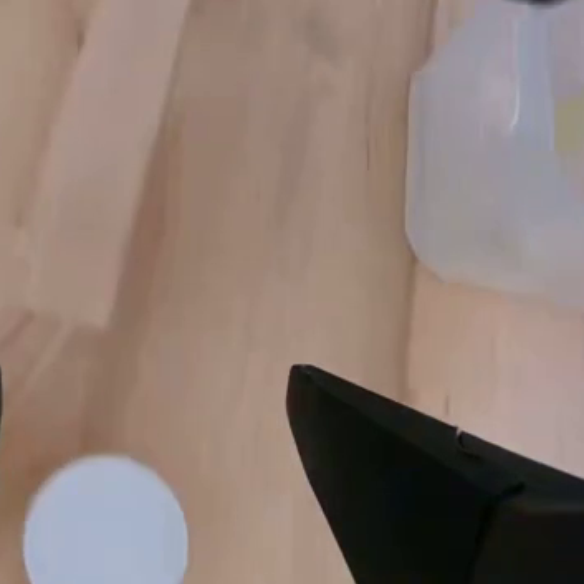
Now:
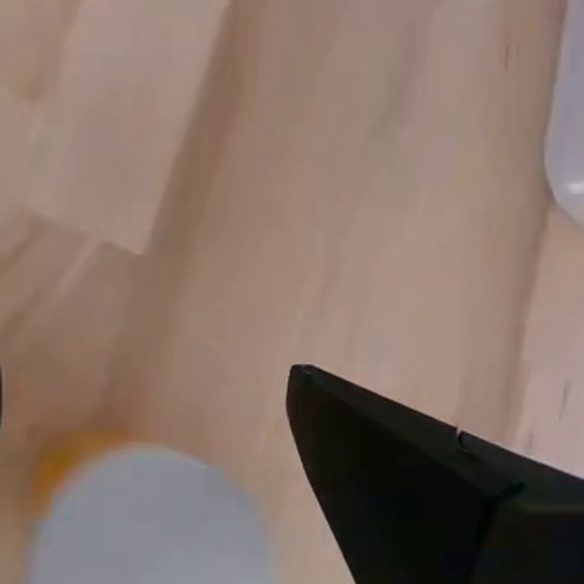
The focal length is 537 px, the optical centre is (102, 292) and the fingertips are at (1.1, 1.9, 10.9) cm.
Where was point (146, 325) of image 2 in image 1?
[112, 382]
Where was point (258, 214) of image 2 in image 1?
[192, 291]
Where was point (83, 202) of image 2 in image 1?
[59, 295]
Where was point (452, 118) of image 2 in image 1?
[331, 203]
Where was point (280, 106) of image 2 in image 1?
[200, 207]
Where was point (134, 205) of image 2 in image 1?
[97, 293]
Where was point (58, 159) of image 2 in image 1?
[39, 265]
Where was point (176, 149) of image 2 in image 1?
[125, 247]
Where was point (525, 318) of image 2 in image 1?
[406, 354]
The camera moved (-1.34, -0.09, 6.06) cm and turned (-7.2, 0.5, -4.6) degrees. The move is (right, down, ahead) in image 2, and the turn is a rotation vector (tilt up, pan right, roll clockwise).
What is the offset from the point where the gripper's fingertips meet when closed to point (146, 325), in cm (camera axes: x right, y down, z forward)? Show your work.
In image 1: (112, 382)
Lens distortion: small
Without the rotation = (112, 382) rotated by (7.2, -0.5, 4.6) degrees = (103, 314)
Shift in x = 103 - 146 = -43 px
Pixels from centre = 103 - 102 = 1 px
Depth = (focal length * move right - pixels from centre * move ahead) / shift = (537 * (-1.34) - 1 * 6.06) / (-43) = (-719.58 - 6.06) / (-43) = -725.64 / (-43) = 16.9 cm
Right of the camera = (x - centre x) * depth / focal length = (146 - 102) * 16.9 / 537 = 1.4 cm
Down from the camera = (y - centre y) * depth / focal length = (325 - 292) * 16.9 / 537 = 1.0 cm
From the fingertips = (right, down, depth) - fingertips = (1.4, 1.0, 16.9) - (1.1, 1.9, 10.9) = (0.3, -0.9, 6.0) cm
Would the fingertips close on that exact spot? no
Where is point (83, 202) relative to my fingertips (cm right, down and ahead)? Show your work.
In image 1: (59, 295)
Lens distortion: small
Without the rotation = (59, 295) rotated by (7.2, -0.5, 4.6) degrees = (57, 224)
Shift in x = 57 - 83 = -26 px
Pixels from centre = 57 - 102 = -45 px
Depth = (focal length * move right - pixels from centre * move ahead) / shift = (537 * (-1.34) - (-45) * 6.06) / (-26) = (-719.58 - (-272.7)) / (-26) = -446.88 / (-26) = 17.2 cm
Right of the camera = (x - centre x) * depth / focal length = (83 - 102) * 17.2 / 537 = -0.6 cm
Down from the camera = (y - centre y) * depth / focal length = (202 - 292) * 17.2 / 537 = -2.9 cm
From the fingertips = (right, down, depth) - fingertips = (-0.6, -2.9, 17.2) - (1.1, 1.9, 10.9) = (-1.7, -4.8, 6.3) cm
Would the fingertips close on that exact spot? no
